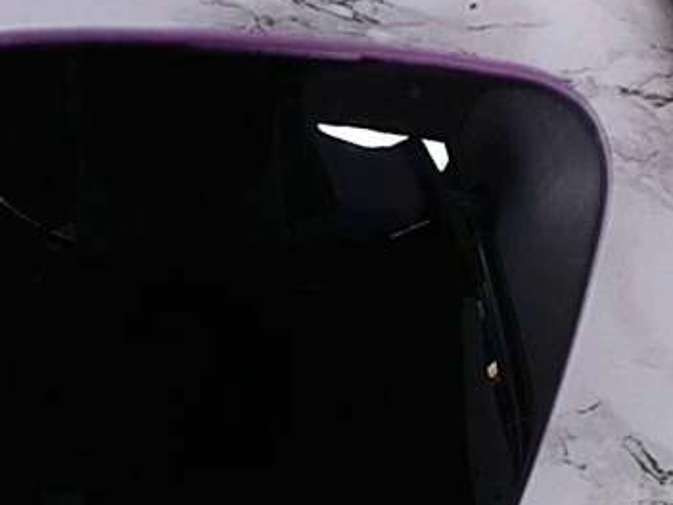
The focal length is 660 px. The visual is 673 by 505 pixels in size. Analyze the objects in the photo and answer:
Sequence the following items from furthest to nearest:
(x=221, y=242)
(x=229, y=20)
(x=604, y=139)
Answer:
(x=604, y=139) > (x=229, y=20) > (x=221, y=242)

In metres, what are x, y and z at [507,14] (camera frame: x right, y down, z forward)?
(0.055, -0.074, 0.194)

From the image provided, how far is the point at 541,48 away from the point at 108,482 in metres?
0.178

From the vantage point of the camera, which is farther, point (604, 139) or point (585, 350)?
point (604, 139)

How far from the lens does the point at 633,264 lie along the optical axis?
18.3cm

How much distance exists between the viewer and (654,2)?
21.9 cm

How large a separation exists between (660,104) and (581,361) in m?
0.096

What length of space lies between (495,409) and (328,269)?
0.029 metres

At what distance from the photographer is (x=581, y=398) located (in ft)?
0.549

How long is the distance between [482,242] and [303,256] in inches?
0.82

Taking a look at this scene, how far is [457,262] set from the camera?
0.077 m

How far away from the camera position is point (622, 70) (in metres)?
0.203

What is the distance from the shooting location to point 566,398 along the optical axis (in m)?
0.166

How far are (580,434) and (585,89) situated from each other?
4.07 inches

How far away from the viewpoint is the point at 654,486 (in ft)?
0.552

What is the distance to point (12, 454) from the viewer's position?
0.068 metres

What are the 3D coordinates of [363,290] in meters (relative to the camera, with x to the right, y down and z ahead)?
(0.003, 0.004, 0.076)

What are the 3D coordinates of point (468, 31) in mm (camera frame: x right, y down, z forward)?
(41, -65, 188)

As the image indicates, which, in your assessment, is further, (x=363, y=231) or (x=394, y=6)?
(x=394, y=6)

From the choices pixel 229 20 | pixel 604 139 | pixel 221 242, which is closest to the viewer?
pixel 221 242

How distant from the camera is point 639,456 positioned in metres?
0.169

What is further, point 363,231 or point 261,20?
point 261,20

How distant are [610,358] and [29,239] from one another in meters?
0.157
